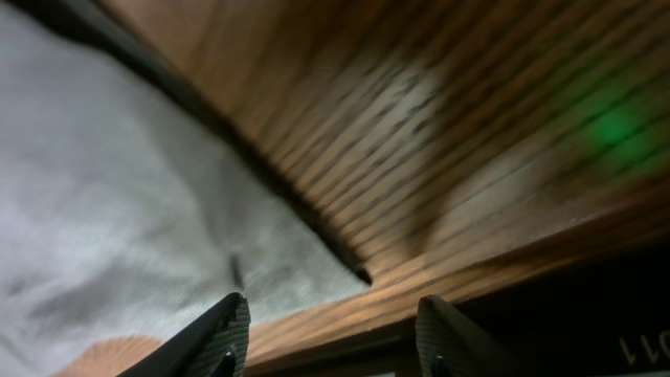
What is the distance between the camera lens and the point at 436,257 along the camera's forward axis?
9.9cm

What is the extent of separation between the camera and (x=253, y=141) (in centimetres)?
6.9

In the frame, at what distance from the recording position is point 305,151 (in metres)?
0.07

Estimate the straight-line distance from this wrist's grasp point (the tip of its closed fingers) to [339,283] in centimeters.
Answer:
2.3

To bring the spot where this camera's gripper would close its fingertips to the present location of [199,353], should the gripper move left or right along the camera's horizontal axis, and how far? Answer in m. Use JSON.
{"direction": "left", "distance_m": 0.025}

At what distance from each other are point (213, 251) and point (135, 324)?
0.08 metres

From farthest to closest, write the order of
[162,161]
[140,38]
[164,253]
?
[164,253] > [162,161] > [140,38]

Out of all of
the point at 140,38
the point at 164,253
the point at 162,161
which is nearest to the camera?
the point at 140,38

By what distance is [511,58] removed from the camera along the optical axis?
5.1 cm

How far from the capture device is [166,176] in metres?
0.08

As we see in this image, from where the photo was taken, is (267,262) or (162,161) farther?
(267,262)

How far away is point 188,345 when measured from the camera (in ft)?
0.21

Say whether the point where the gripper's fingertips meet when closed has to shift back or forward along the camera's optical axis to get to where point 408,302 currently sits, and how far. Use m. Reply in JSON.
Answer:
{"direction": "forward", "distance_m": 0.031}

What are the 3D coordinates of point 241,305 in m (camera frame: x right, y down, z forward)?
(-0.025, 0.033, 0.093)

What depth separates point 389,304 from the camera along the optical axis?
12.9 cm

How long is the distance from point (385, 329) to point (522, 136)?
8.3 cm

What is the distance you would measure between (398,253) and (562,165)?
4.8cm

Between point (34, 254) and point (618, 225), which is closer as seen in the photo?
point (618, 225)

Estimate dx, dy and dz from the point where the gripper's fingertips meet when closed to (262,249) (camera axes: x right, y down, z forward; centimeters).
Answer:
(-2.1, -1.6, 0.8)

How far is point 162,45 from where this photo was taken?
0.178 feet

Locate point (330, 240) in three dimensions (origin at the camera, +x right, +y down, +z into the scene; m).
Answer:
(0.000, 0.015, 0.096)

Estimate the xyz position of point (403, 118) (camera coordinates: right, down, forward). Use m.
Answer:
(0.013, -0.012, 0.062)

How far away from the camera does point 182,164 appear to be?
76mm

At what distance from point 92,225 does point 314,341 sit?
119 millimetres

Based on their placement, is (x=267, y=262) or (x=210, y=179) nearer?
(x=210, y=179)

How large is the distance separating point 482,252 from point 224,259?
0.08m

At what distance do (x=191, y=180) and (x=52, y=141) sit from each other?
0.097 feet
